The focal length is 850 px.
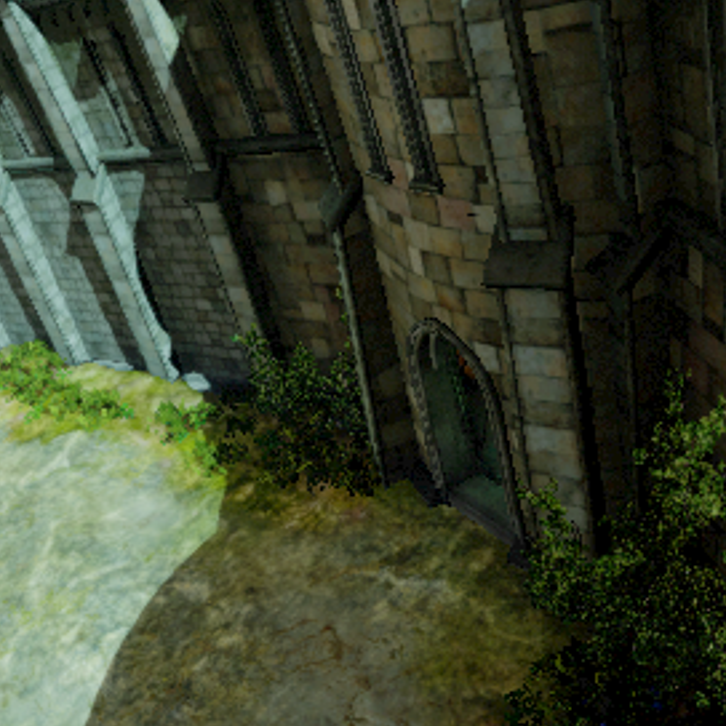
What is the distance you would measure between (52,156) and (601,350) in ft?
45.5

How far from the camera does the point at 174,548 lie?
16026 mm

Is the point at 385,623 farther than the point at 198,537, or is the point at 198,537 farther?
the point at 198,537

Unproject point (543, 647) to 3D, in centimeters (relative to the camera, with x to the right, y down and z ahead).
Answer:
(247, 398, 1237)

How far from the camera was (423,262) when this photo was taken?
39.6ft

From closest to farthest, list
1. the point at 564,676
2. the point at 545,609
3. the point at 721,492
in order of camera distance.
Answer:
the point at 721,492 → the point at 564,676 → the point at 545,609

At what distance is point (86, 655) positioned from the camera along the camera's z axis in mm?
13974

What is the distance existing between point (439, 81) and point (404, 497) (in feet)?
26.5

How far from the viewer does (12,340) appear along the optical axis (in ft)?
81.4

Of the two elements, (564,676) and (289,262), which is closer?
(564,676)

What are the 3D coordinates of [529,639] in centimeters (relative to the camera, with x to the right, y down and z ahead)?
(232, 393, 1254)

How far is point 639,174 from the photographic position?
9326mm

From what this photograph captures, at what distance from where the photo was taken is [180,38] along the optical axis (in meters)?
15.2

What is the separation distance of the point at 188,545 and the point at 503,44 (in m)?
10.9

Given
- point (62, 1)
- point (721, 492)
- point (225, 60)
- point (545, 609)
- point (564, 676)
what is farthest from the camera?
point (62, 1)

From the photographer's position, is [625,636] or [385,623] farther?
[385,623]

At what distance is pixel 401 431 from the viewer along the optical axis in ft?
50.8

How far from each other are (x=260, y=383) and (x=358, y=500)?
3.78 m

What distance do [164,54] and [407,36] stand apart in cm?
679

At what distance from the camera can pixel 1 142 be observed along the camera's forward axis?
19.9 m

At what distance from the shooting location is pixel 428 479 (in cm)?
1545

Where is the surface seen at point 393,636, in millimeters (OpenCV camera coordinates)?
(413, 4146, 13169)

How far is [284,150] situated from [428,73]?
590 cm
